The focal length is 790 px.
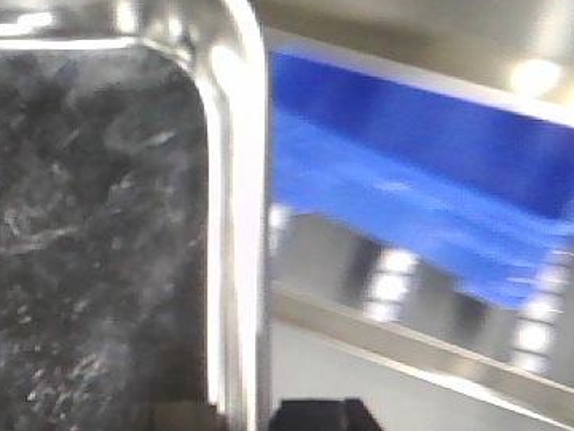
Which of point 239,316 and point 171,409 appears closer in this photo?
point 171,409

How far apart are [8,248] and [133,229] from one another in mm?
26

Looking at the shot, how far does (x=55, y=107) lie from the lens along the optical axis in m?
0.170

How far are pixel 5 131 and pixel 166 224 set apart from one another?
0.136 feet

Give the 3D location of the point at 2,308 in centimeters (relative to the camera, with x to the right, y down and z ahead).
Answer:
(-5.7, 1.9, 15.4)

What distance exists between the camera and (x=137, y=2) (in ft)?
0.579

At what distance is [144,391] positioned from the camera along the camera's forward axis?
6.00 inches

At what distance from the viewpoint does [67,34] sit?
0.589 feet

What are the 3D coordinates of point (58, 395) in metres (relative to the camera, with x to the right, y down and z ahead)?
(-0.044, 0.035, 0.150)

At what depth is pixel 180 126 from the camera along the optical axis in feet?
0.557

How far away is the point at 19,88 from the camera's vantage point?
0.173 meters

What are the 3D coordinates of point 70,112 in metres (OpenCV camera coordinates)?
(-0.047, -0.022, 0.170)

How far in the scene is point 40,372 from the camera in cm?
15.1

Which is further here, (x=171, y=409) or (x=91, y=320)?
(x=91, y=320)

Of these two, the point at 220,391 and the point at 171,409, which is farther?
the point at 220,391

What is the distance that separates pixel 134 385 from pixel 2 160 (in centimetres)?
5.7

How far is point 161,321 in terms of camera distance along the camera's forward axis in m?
0.156

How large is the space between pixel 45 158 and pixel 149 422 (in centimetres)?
8.0

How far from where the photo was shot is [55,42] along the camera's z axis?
18.0 cm

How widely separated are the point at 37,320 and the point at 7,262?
0.014 metres
